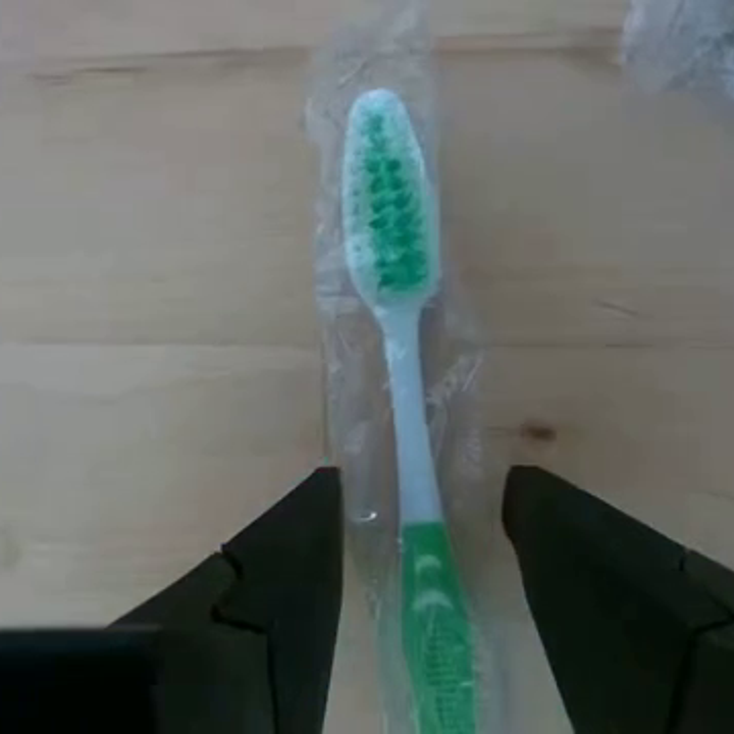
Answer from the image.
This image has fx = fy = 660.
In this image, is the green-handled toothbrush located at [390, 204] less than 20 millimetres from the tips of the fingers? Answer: No
